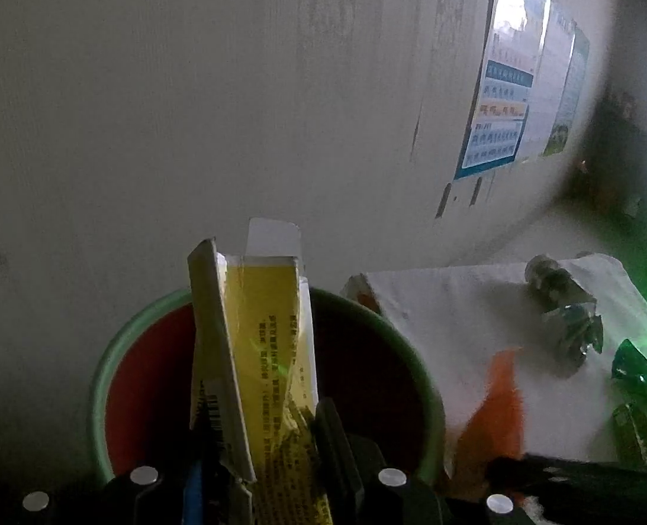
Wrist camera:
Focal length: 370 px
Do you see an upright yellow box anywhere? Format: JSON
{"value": true}
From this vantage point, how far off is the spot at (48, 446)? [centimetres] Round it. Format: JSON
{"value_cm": 36}
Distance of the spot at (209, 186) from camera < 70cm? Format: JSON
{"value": true}
